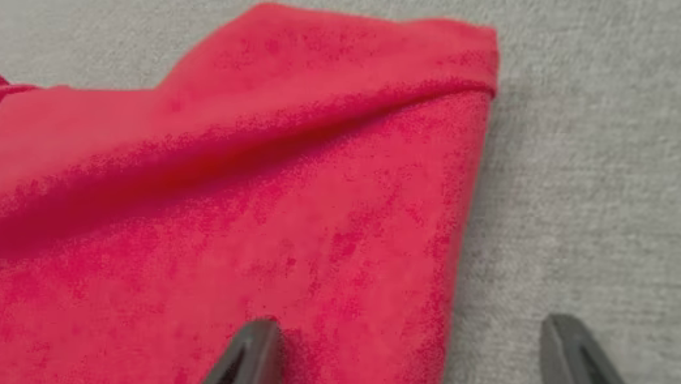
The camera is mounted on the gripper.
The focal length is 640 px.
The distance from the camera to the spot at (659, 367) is 9 cm.
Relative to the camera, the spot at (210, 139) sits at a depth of 13 cm.
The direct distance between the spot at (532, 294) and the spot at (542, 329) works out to 1 cm.
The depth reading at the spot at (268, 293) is 12 cm.
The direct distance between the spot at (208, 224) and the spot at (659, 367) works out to 9 cm.
